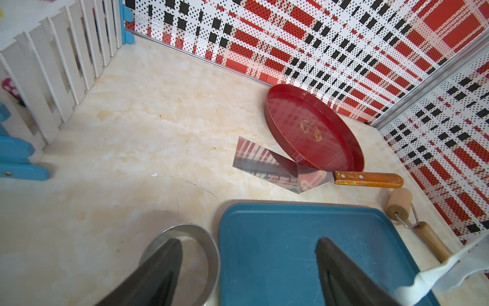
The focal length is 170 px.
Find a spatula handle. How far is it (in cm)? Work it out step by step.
Pixel: (347, 177)
Edge pixels: (335, 178), (403, 181)
Apparent span = sqrt((403 - 335)**2 + (181 - 178)**2) = 68 px
Physical span ~ 11.3 cm
Distance from the camera = focal length * physical span / apparent span = 170 * 11.3 / 68 = 28.3 cm
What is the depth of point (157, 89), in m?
0.304
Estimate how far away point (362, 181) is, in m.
0.304
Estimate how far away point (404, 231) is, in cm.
38.3
